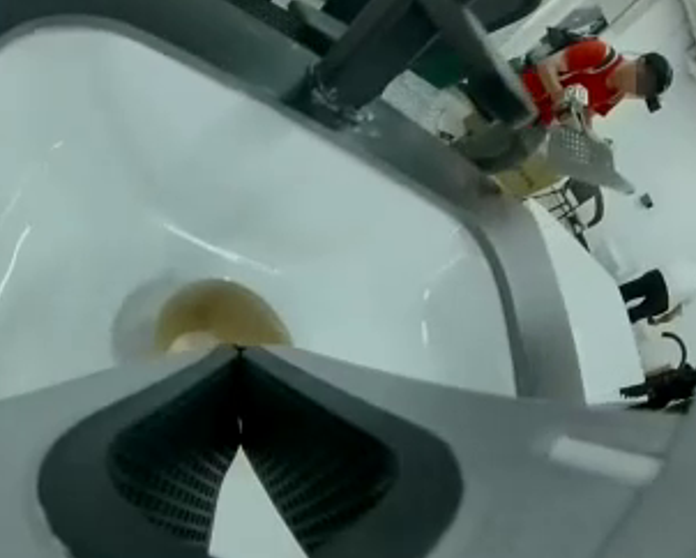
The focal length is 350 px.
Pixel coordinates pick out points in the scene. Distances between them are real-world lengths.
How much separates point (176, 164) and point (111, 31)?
4.31 inches

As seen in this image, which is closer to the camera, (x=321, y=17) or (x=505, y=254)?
(x=505, y=254)

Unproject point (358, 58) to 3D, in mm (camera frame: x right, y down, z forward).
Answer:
(15, -149, 213)

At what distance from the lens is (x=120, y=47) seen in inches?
5.92

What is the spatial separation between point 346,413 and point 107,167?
0.800ft

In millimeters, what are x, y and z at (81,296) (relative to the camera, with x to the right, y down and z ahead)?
(-190, 24, 211)

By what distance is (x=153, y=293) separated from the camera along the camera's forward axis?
25.2 centimetres

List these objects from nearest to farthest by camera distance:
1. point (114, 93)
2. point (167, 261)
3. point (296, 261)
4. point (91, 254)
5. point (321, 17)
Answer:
1. point (114, 93)
2. point (91, 254)
3. point (167, 261)
4. point (296, 261)
5. point (321, 17)

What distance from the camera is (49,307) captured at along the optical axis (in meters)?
0.192

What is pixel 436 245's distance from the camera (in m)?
0.354

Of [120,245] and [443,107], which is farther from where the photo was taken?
[443,107]

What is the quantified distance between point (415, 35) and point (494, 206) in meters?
0.261

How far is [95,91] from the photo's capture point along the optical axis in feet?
0.532

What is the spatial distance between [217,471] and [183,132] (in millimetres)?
211

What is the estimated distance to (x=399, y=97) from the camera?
94.29 inches

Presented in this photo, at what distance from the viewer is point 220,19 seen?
19.9 centimetres

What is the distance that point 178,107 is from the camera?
0.640 feet

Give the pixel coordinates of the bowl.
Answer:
(210, 321)
